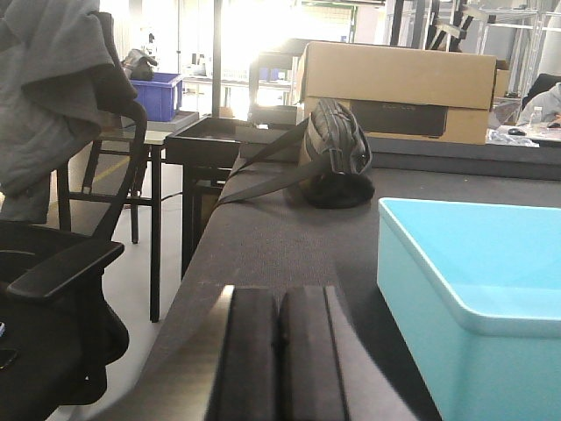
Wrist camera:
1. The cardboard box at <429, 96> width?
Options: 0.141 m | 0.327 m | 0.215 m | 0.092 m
0.215 m
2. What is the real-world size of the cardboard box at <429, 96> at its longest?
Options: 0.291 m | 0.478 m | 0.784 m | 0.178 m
0.478 m
